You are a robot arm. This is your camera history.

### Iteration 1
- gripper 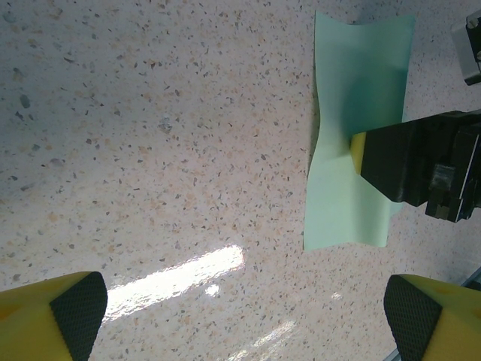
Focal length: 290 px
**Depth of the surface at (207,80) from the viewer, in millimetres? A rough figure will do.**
about 175 millimeters

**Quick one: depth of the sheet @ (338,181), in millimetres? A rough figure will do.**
about 256 millimeters

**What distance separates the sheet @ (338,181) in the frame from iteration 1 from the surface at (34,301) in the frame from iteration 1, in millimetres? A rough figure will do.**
about 233 millimeters

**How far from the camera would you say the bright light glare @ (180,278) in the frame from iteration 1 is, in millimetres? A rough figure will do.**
about 177 millimeters


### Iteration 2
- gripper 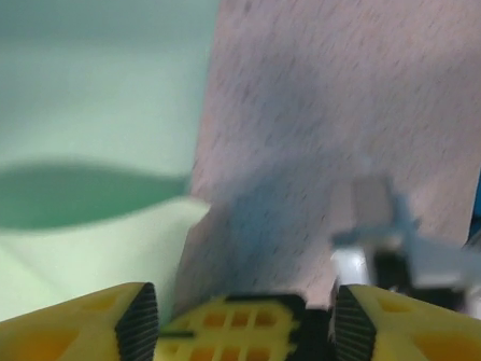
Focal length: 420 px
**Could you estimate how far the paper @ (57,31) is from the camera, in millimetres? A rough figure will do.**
about 128 millimeters

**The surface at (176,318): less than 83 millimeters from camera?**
no

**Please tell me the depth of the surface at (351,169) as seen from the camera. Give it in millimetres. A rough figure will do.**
about 281 millimeters

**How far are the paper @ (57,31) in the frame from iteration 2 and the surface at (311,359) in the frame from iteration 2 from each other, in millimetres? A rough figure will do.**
about 146 millimeters

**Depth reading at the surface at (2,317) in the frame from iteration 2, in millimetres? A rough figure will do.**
about 143 millimeters


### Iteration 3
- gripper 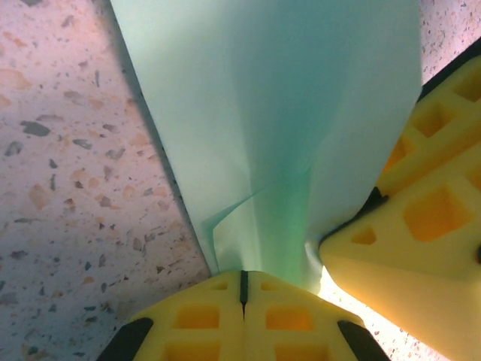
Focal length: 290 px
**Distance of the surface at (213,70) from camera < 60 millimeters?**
no

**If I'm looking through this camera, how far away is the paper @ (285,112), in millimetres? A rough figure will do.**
about 94 millimeters

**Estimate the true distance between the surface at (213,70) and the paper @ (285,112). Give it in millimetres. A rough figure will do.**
about 27 millimeters

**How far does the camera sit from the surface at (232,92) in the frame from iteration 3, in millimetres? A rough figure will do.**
about 85 millimeters


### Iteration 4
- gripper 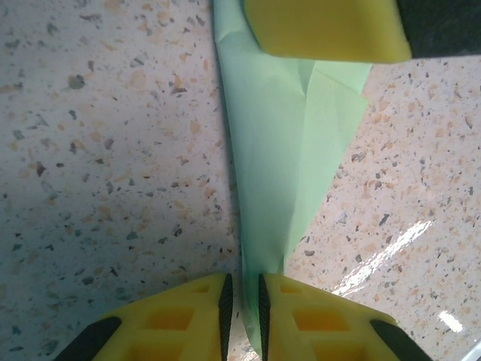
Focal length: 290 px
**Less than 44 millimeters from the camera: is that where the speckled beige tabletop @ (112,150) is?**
no

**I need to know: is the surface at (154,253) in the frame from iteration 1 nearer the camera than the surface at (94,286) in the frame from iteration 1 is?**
no


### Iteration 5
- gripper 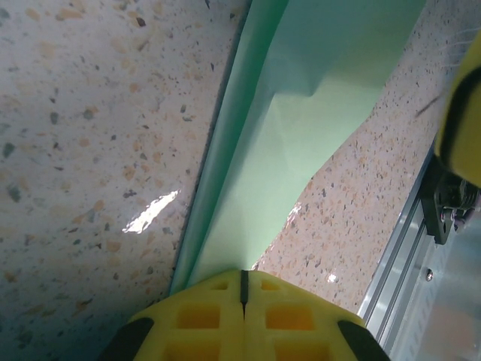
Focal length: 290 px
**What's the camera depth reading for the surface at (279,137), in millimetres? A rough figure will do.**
about 95 millimeters

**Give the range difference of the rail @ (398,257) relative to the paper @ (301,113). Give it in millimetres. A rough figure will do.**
about 104 millimeters

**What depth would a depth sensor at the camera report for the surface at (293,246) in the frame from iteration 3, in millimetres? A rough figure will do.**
about 99 millimeters

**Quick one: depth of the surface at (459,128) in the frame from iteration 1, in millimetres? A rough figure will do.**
about 165 millimeters

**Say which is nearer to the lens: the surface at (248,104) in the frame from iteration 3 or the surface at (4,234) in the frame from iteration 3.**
the surface at (4,234) in the frame from iteration 3

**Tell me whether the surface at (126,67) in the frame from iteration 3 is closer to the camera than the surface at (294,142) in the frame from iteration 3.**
yes

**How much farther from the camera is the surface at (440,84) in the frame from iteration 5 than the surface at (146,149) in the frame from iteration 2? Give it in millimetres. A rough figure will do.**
73 millimeters

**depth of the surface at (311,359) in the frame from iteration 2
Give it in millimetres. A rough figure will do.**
about 164 millimeters

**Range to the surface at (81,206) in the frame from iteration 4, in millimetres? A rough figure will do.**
about 76 millimeters

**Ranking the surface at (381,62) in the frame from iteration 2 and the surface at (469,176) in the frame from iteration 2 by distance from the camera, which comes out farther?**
the surface at (469,176) in the frame from iteration 2

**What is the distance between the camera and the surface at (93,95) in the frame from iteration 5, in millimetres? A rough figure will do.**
about 63 millimeters

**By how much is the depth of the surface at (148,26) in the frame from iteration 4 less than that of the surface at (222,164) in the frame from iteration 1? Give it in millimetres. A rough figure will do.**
112 millimeters

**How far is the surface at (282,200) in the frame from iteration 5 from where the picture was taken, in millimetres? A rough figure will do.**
about 104 millimeters

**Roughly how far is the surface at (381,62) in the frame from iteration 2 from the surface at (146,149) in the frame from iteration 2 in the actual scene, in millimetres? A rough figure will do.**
about 182 millimeters

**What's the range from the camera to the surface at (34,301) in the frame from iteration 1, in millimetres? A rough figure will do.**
about 69 millimeters

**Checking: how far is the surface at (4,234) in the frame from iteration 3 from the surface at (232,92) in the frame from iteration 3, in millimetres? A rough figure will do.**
about 65 millimeters

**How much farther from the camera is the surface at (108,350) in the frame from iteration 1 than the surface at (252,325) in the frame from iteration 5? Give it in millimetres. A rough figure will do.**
95 millimeters

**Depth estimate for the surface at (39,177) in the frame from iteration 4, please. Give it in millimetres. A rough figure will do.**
about 71 millimeters

